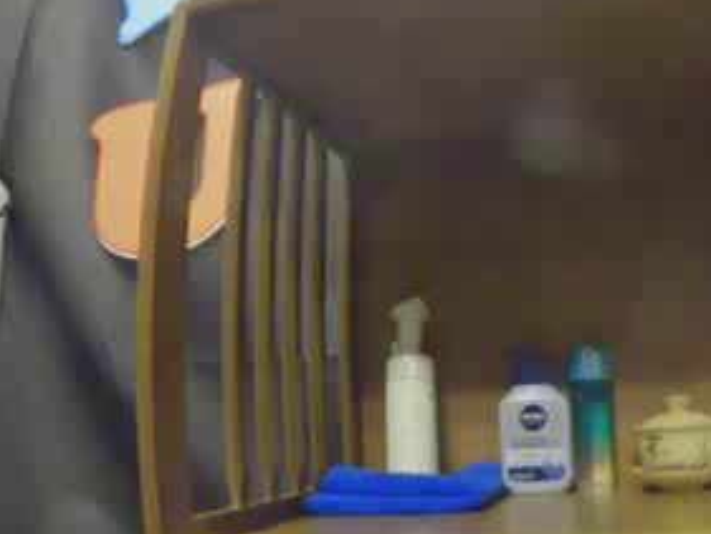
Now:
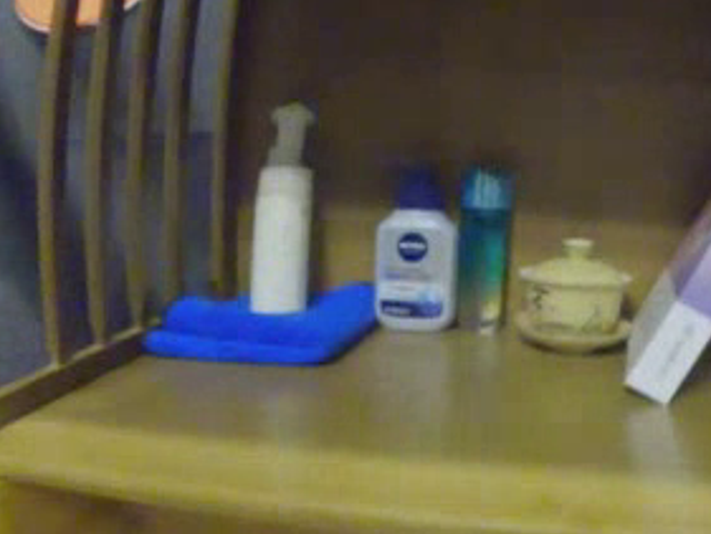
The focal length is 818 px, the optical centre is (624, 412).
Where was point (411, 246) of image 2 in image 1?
[531, 417]
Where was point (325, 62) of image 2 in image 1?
[429, 267]
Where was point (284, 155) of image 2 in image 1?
[406, 345]
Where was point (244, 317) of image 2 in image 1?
[393, 478]
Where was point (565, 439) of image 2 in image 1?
out of view
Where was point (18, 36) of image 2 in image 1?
[99, 257]
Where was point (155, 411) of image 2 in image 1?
out of view
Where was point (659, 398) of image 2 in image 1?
out of view
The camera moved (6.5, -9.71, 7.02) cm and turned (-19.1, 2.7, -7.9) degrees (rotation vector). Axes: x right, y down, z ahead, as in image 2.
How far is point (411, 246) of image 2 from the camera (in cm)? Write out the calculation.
In image 1: (531, 417)
Lens distortion: too large to triangulate
Estimated depth ≈ 59.2 cm
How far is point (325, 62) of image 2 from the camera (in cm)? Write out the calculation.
In image 1: (429, 267)
Lens distortion: too large to triangulate
Estimated depth ≈ 57.7 cm
